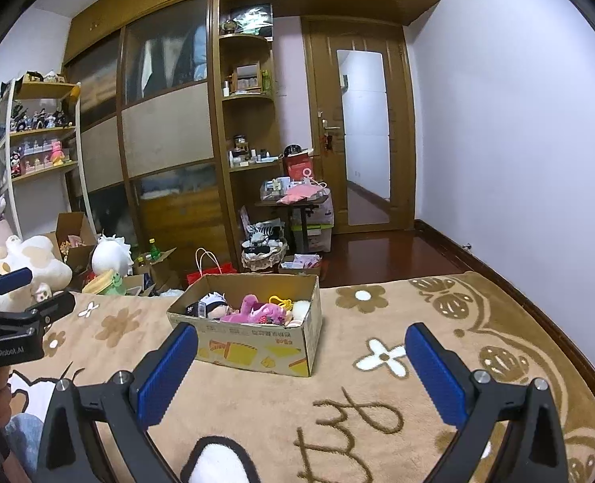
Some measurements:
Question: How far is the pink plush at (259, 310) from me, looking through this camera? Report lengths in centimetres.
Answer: Close to 35 centimetres.

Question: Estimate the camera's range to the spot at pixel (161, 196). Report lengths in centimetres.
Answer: Roughly 147 centimetres.

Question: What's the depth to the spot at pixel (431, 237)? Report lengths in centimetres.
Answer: I'd say 193 centimetres.

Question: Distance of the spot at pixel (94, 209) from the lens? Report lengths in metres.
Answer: It's about 1.44 metres away.

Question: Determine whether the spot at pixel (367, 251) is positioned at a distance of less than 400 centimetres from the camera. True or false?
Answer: True.

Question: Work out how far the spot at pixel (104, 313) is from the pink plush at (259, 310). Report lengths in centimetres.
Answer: Approximately 55 centimetres.

